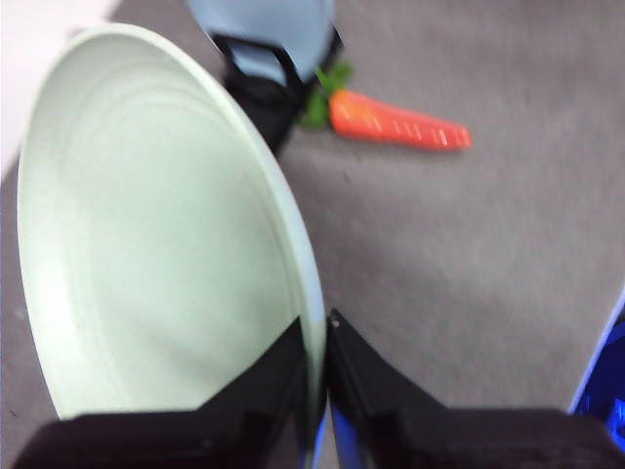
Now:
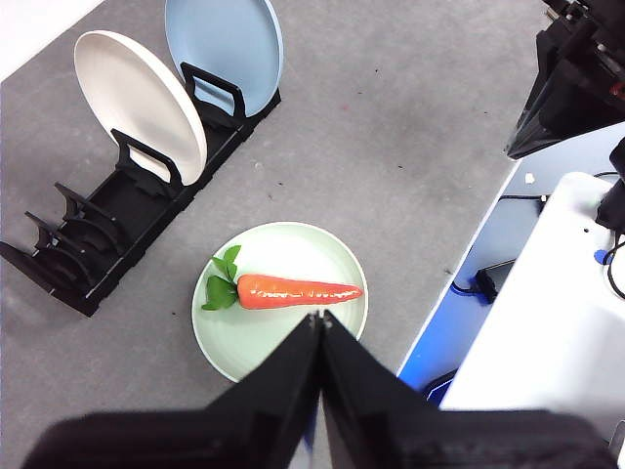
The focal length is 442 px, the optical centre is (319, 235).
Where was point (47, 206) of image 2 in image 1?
hidden
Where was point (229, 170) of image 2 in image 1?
[292, 153]
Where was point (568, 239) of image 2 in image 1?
out of view
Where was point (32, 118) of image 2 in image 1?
hidden
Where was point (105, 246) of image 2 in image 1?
hidden
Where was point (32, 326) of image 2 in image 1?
hidden
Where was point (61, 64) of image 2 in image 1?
hidden
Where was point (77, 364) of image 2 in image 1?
hidden
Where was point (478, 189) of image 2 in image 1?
out of view
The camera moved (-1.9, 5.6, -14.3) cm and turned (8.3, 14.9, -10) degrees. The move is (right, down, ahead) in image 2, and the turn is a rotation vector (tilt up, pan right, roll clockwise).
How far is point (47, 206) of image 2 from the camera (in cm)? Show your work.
In image 1: hidden, so can't triangulate
Depth ≈ 62.2 cm
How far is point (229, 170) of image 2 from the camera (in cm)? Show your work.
In image 1: (292, 153)
Lens distortion: small
With the camera's turn undone = (292, 153) rotated by (-8.3, -14.9, 10) degrees = (184, 202)
Disparity in x = 184 − 229 = -45 px
Pixels from centre = 184 − 319 = -135 px
Depth = (focal length × move right − pixels from centre × move ahead) / disparity = (442 × (-1.9) − (-135) × (-14.3)) / (-45) = (-839.8 − 1930.5) / (-45) = -2770.3 / (-45) = 61.6 cm
